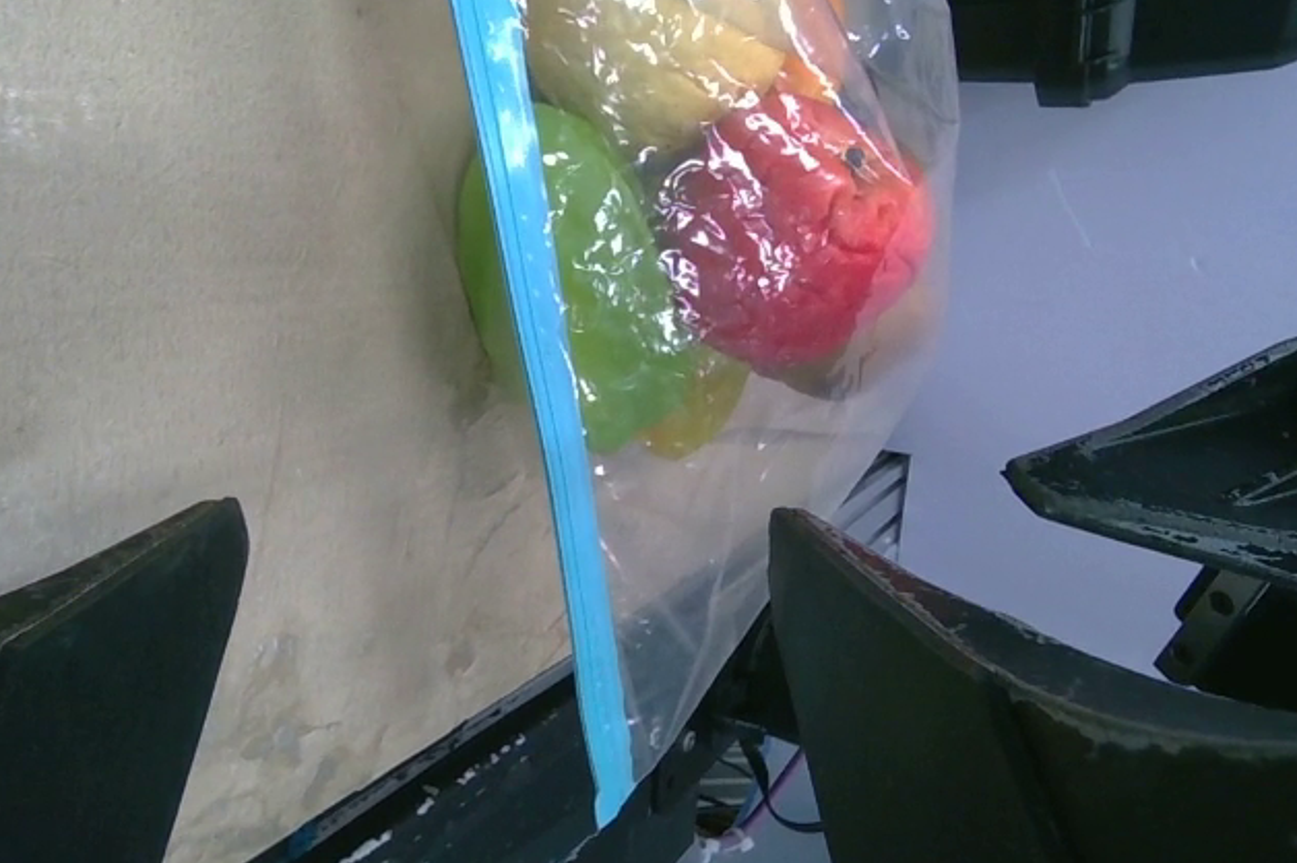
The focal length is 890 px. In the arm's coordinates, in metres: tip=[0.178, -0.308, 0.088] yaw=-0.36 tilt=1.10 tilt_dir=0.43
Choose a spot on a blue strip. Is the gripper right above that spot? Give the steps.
Blue strip: at (568, 467)
Going straight down, the gripper lands at: (213, 454)
Gap right in the image ≈ 0.047 m
Gap up in the image ≈ -0.003 m
Image right, in the arm's axes = (cos(yaw), sin(yaw)) = (cos(-0.36), sin(-0.36)) = (0.936, -0.352)
Image up, in the arm's axes = (-sin(yaw), cos(yaw)) = (0.352, 0.936)
Move = gap right × image right + gap up × image up = 0.047 × (0.936, -0.352) + (-0.003) × (0.352, 0.936) = (0.043, -0.019) m
Goal = tip + move = (0.178, -0.308) + (0.043, -0.019) = (0.221, -0.327) m
Distance to move = √(0.043² + (-0.019)²) = 0.047 m
Lined up (within 0.02 m)? 0.047 ≥ 0.02, so no
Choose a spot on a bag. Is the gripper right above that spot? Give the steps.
Bag: at (701, 17)
Going straight down, the gripper lands at: (213, 454)
Gap right in the image ≈ 0.082 m
Gap up in the image ≈ 0.098 m
Image right, in the arm's axes = (cos(yaw), sin(yaw)) = (cos(-0.36), sin(-0.36)) = (0.936, -0.352)
Image up, in the arm's axes = (-sin(yaw), cos(yaw)) = (0.352, 0.936)
Move = gap right × image right + gap up × image up = 0.082 × (0.936, -0.352) + 0.098 × (0.352, 0.936) = (0.111, 0.063) m
Goal = tip + move = (0.178, -0.308) + (0.111, 0.063) = (0.289, -0.245) m
Distance to move = √(0.111² + 0.063²) = 0.128 m
Lined up (within 0.02 m)? 0.128 ≥ 0.02, so no
